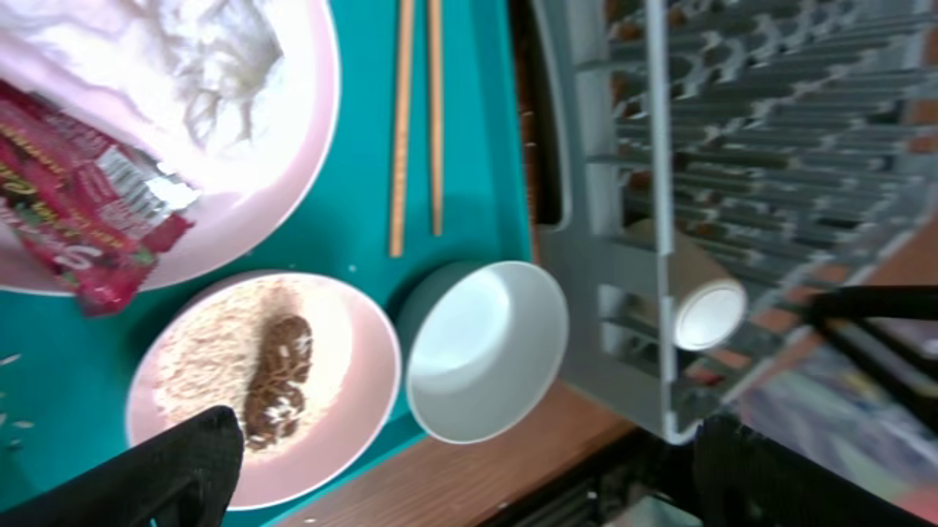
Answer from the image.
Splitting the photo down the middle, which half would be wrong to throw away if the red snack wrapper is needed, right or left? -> left
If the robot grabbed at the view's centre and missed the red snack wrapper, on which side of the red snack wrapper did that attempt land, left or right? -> right
